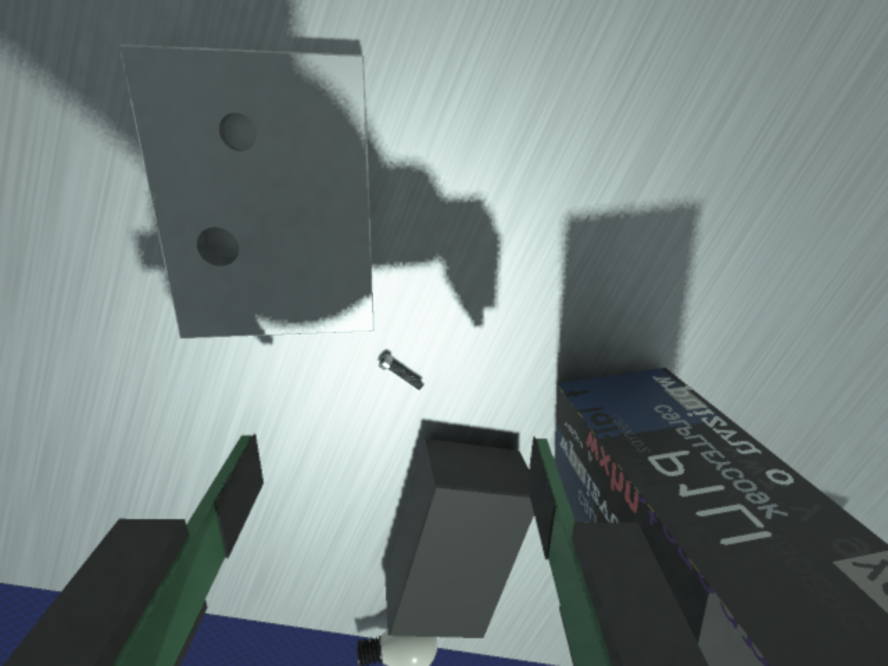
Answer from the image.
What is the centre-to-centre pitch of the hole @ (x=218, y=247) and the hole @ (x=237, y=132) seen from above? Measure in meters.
0.035 m.
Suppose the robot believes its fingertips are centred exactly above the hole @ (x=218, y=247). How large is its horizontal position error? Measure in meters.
0.072 m.
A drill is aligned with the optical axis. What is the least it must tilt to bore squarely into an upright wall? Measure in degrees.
65 degrees.
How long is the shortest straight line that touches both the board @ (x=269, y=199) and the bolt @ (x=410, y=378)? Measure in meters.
0.016 m.
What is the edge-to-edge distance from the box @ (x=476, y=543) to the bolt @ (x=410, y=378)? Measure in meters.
0.026 m.
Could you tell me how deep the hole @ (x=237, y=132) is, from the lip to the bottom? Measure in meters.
0.005 m.
